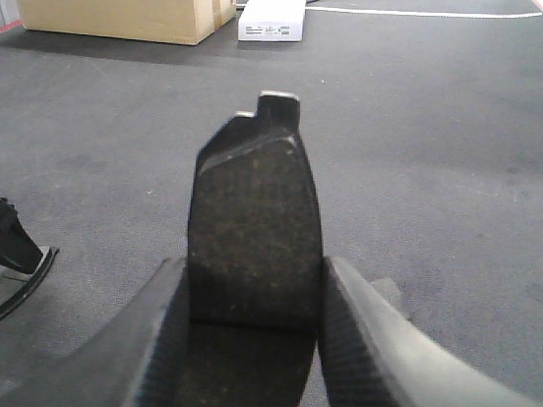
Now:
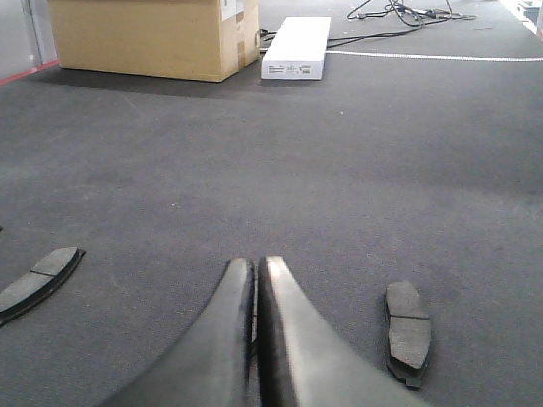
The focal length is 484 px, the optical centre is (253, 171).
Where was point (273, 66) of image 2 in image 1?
[251, 27]
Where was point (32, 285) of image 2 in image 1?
[5, 292]
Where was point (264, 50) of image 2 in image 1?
[241, 6]
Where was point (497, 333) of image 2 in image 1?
[476, 332]
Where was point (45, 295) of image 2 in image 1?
[18, 302]
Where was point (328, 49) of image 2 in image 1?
[308, 5]
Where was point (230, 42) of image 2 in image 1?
[205, 1]
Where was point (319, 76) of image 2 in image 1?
[298, 37]
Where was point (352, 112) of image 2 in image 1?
[333, 80]
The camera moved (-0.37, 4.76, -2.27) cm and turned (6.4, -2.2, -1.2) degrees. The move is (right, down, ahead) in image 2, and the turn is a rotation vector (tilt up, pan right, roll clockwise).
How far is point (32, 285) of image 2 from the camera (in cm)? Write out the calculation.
Match in image 1: (5, 292)
Lens distortion: small
Corrected for the turn = (5, 292) rotated by (-6.4, 2.2, 1.2) degrees = (17, 343)
Shift in y = 343 − 285 = 58 px
Pixels from centre = 343 − 171 = 172 px
Depth = (focal length × move down − pixels from centre × move ahead) ÷ shift = (484 × 4.76 − 172 × (-2.27)) ÷ 58 = (2303.84 − (-390.44)) ÷ 58 = 2694.28 ÷ 58 = 46.5 cm
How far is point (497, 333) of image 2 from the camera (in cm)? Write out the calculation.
Match in image 1: (476, 332)
Lens distortion: small
Corrected for the turn = (476, 332) rotated by (-6.4, 2.2, 1.2) degrees = (506, 404)
Shift in y = 404 − 333 = 71 px
Pixels from centre = 404 − 171 = 233 px
Depth = (focal length × move down − pixels from centre × move ahead) ÷ shift = (484 × 4.76 − 233 × (-2.27)) ÷ 71 = (2303.84 − (-528.91)) ÷ 71 = 2832.75 ÷ 71 = 39.9 cm
